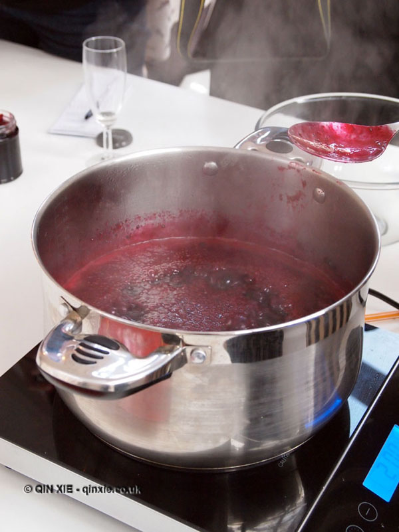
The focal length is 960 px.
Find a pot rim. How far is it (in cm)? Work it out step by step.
Pixel: (198, 332)
Endpoints: (33, 226), (374, 268)
Apparent size = sqrt((374 - 33)**2 + (268 - 226)**2) = 344 px
Actual size ~ 25.2 cm
Depth = focal length * actual size / apparent size = 960 * 25.2 / 344 = 70.3 cm
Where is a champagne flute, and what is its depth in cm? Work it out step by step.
Pixel: (104, 82)
Endpoints: (103, 36), (107, 158)
Apparent size = sqrt((107 - 103)**2 + (158 - 36)**2) = 122 px
Actual size ~ 15.7 cm
Depth = focal length * actual size / apparent size = 960 * 15.7 / 122 = 123.5 cm
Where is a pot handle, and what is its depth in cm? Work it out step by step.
Pixel: (105, 361)
Endpoints: (37, 354), (205, 362)
Apparent size = sqrt((205 - 37)**2 + (362 - 354)**2) = 168 px
Actual size ~ 11.4 cm
Depth = focal length * actual size / apparent size = 960 * 11.4 / 168 = 65.1 cm
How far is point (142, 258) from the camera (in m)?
0.952
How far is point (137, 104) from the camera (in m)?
1.371
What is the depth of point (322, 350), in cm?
70.4
